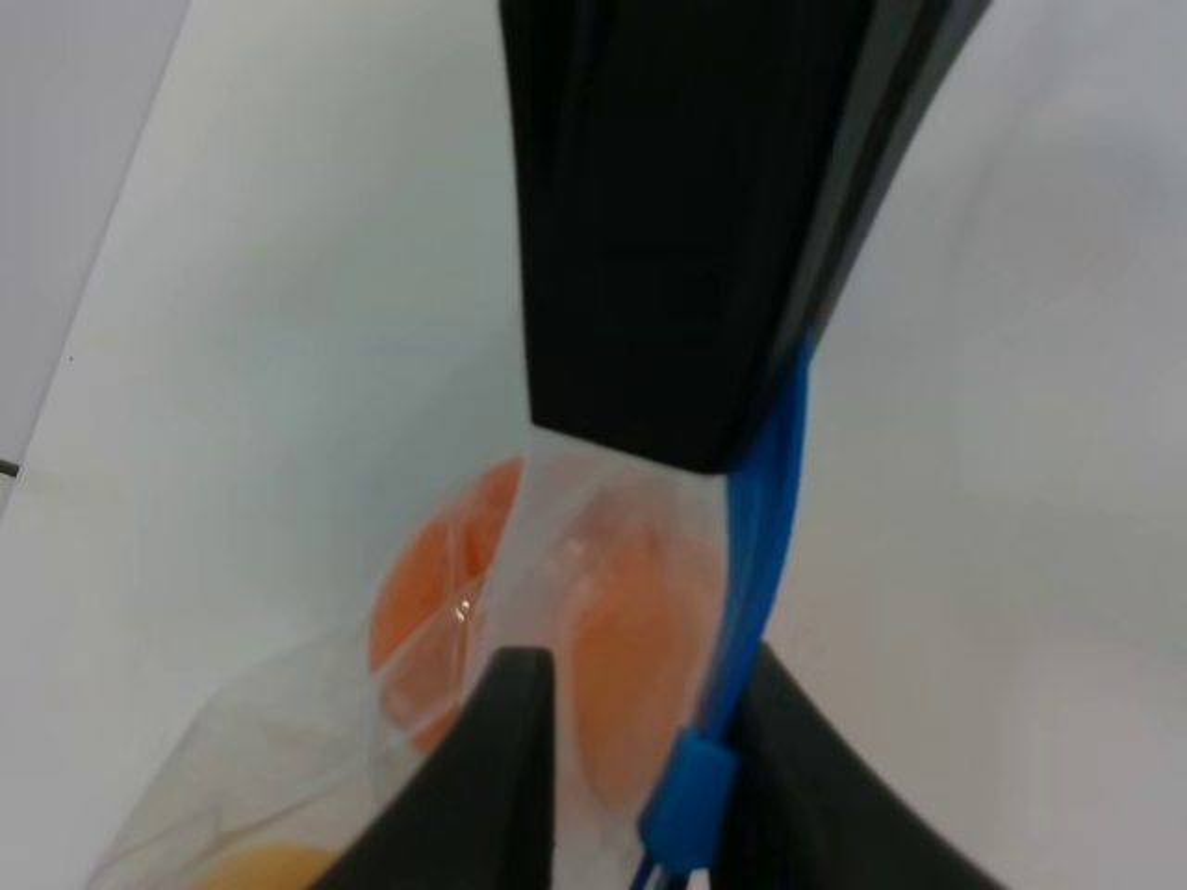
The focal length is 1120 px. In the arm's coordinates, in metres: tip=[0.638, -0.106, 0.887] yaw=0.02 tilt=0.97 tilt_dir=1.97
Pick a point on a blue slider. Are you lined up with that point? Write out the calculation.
Blue slider: at (687, 792)
Spot straight below the gripper: (887, 837)
Error right in the picture ~ 0.011 m (measured in the arm's xy plane; from this camera angle, the point appears left of the landing spot)
Error up in the picture ~ -0.010 m (measured in the arm's xy plane; from this camera angle, the point appears above the landing spot)
Picture right, in the arm's axes = (cos(yaw), sin(yaw)) = (cos(0.02), sin(0.02)) = (1.000, 0.020)
Picture up, in the arm's axes = (-sin(yaw), cos(yaw)) = (-0.020, 1.000)
Move = error right * picture right + error up * picture up = 0.011 * (1.000, 0.020) + (-0.010) * (-0.020, 1.000) = (0.011, -0.010) m
Target = tip + move = (0.638, -0.106) + (0.011, -0.010) = (0.649, -0.116) m
Distance to move = sqrt(0.011**2 + (-0.010)**2) = 0.015 m
Lined up (within 0.02 m)? 0.015 < 0.02, so yes
